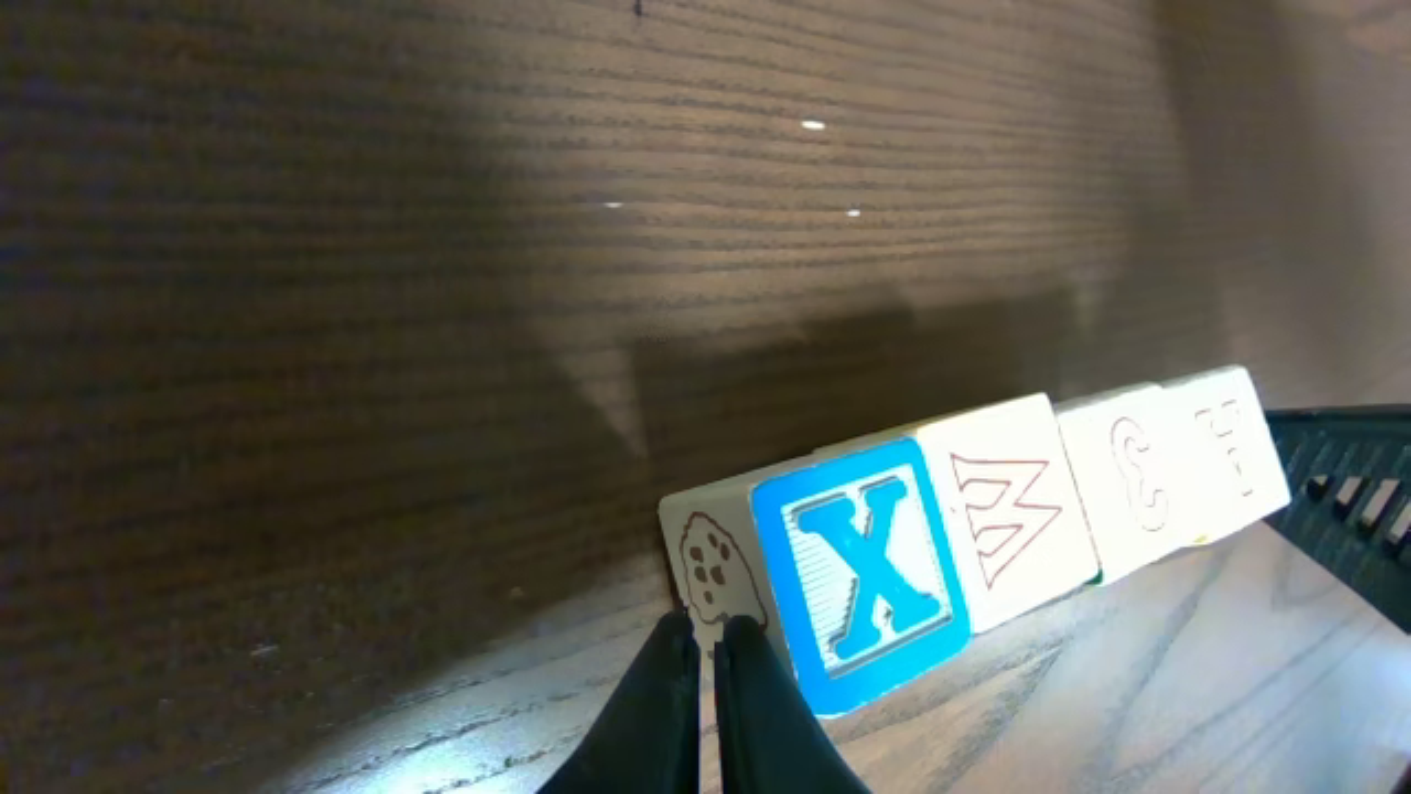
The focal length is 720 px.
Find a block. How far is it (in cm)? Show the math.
Pixel: (1237, 470)
Edge pixels: (1202, 372), (1241, 529)
Apparent span = sqrt((1241 - 1202)^2 + (529 - 372)^2) = 162 px
Actual span: about 3.0 cm
Depth = focal length * actual span / apparent span = 720 * 3.0 / 162 = 13.3 cm
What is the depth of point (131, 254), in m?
0.076
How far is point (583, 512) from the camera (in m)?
0.107
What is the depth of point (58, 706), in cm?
7.4
